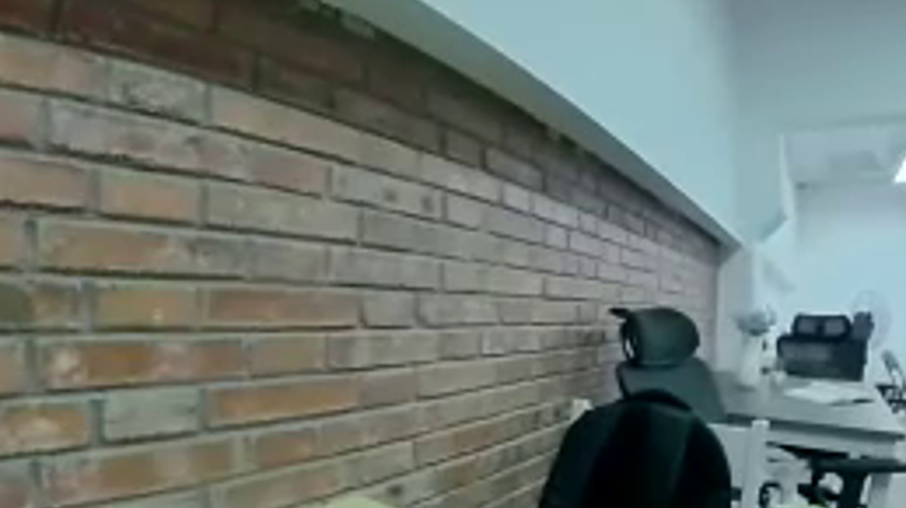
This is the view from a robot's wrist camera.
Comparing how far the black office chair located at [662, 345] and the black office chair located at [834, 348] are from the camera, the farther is the black office chair located at [834, 348].
